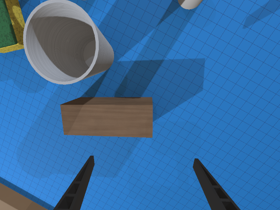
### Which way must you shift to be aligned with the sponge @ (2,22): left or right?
The sponge @ (2,22)? left.

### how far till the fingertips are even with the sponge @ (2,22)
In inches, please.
5.5 inches along the approach axis.

